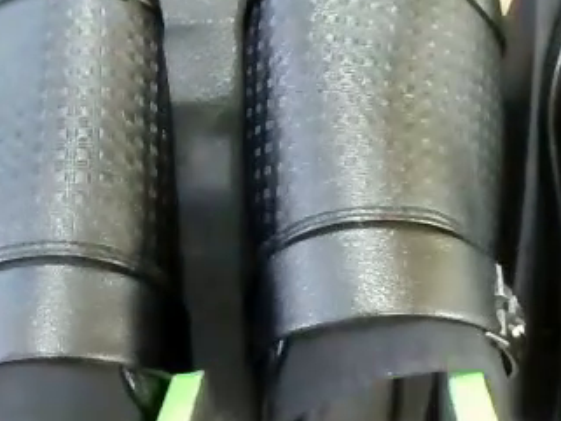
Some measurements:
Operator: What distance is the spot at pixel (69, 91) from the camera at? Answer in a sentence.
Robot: The depth of the spot at pixel (69, 91) is 0.152 metres.
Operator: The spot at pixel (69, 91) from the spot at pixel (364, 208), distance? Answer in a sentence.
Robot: The distance separating the spot at pixel (69, 91) and the spot at pixel (364, 208) is roughly 0.079 metres.
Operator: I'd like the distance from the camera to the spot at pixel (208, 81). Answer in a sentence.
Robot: Looking through the camera, the spot at pixel (208, 81) is about 0.195 metres away.
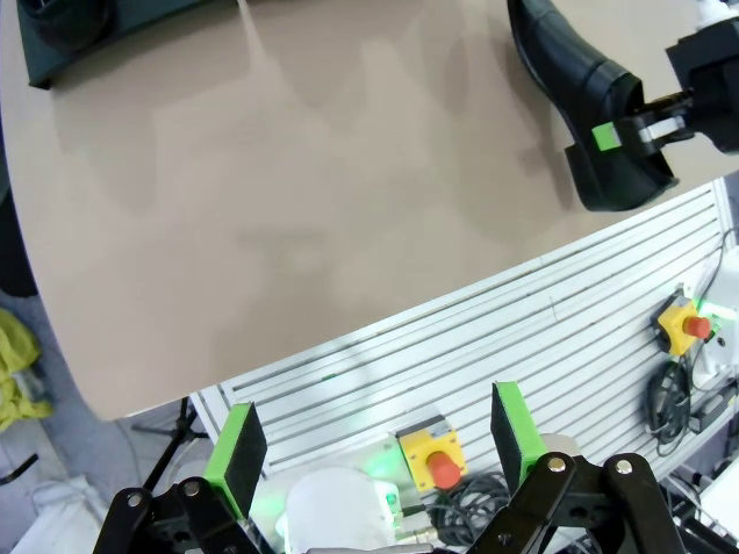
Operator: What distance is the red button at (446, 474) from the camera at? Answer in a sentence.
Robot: The depth of the red button at (446, 474) is 0.485 metres.
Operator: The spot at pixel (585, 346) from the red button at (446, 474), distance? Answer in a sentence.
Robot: The distance separating the spot at pixel (585, 346) and the red button at (446, 474) is roughly 0.314 metres.
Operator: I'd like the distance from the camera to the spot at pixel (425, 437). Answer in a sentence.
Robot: Looking through the camera, the spot at pixel (425, 437) is about 0.534 metres away.
